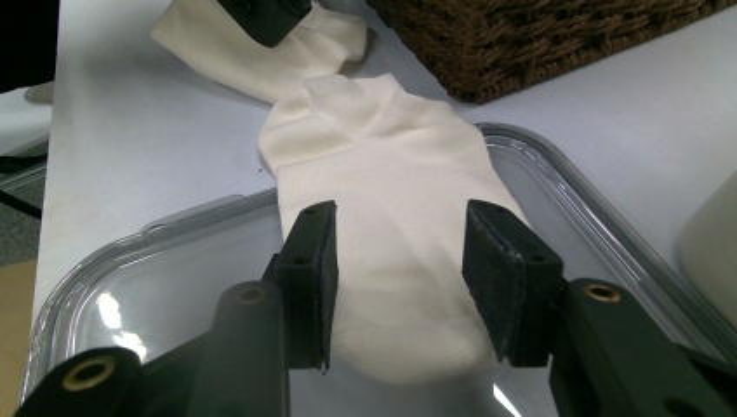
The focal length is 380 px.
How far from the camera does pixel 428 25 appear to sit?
0.176 meters

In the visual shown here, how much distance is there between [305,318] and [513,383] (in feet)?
0.245

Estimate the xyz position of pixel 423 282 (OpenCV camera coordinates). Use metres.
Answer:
(0.015, 0.020, 0.102)

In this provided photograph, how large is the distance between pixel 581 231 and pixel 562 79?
88mm

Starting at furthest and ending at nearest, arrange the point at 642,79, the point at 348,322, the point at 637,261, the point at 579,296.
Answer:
the point at 642,79, the point at 637,261, the point at 348,322, the point at 579,296

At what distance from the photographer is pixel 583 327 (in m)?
0.058

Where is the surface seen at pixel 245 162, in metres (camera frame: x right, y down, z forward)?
(-0.055, -0.020, 0.170)

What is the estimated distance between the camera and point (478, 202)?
9.3 centimetres

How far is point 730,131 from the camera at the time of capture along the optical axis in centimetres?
15.8

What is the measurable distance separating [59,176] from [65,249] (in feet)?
0.149

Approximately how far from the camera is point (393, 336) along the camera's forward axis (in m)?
0.091

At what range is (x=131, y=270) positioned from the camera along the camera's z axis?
0.143 metres

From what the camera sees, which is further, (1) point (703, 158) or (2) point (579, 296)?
(1) point (703, 158)

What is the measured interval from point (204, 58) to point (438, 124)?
0.435 ft

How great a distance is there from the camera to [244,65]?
0.196m

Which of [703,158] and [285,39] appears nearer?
[703,158]

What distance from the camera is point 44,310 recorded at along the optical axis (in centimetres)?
13.4

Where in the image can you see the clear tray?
(157, 287)
